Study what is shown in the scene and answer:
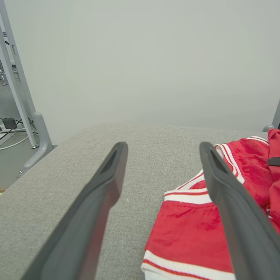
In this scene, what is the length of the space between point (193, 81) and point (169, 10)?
0.785ft

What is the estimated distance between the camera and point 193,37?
0.595 meters

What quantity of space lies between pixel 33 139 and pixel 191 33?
3.329 ft

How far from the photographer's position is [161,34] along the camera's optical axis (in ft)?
2.031

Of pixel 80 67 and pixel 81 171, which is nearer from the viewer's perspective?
pixel 81 171

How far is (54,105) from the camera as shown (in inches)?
34.78

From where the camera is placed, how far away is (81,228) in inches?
2.50

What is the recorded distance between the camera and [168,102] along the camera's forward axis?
2.410 ft

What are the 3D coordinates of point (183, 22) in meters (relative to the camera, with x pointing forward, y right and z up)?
(0.581, 0.139, 0.380)

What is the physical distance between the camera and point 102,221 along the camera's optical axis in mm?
72

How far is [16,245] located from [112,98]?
0.633 m

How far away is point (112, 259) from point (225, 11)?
0.679 metres

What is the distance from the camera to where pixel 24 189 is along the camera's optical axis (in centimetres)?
31.2

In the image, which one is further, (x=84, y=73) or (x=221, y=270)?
(x=84, y=73)

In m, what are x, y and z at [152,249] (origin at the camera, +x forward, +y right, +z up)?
(0.185, 0.013, -0.106)

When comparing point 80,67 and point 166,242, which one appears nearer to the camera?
point 166,242

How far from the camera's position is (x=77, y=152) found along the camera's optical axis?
379 mm

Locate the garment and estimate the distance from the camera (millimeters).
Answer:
(193, 229), 199 millimeters
